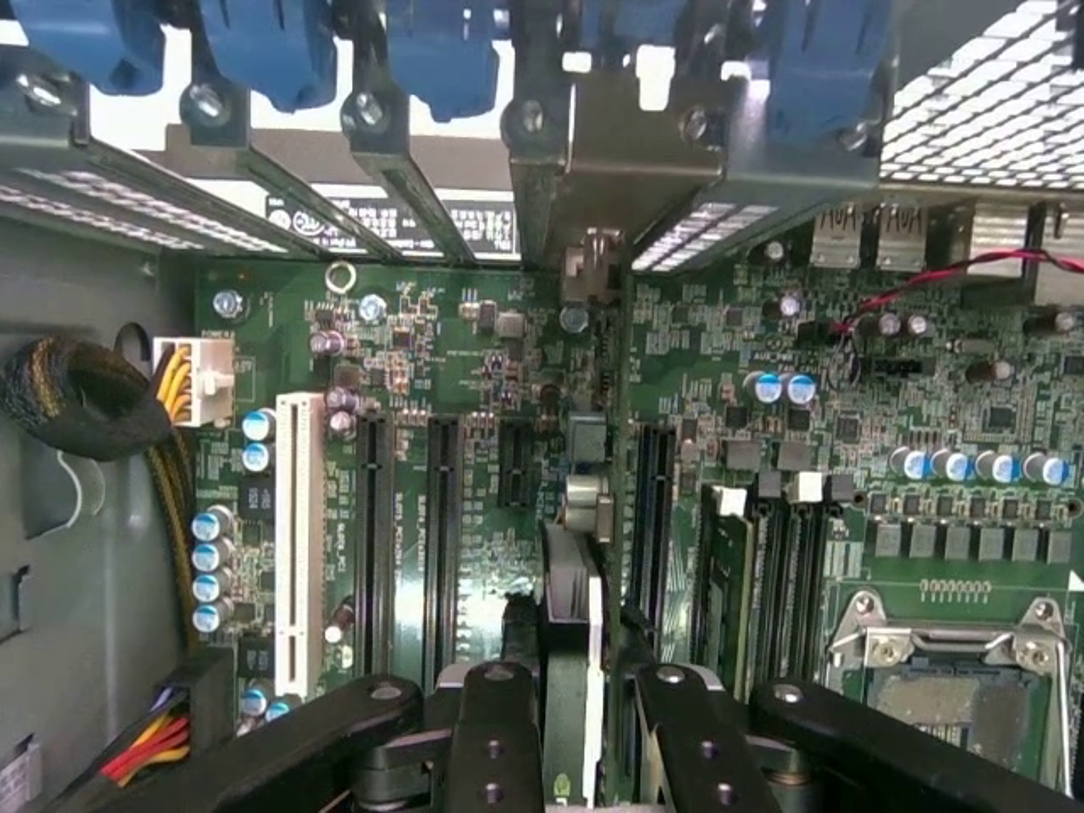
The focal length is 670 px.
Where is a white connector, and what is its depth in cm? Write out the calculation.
Location: (298, 410)
Endpoints: (299, 393), (299, 695)
Size in pixels = 695 − 393 = 302 px
Physical size ≈ 8.6 cm
Depth = focal length × physical size ÷ size in pixels = 670 × 8.6 ÷ 302 = 19.1 cm
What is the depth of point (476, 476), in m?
0.198
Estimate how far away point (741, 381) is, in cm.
19.6
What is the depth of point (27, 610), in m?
0.142
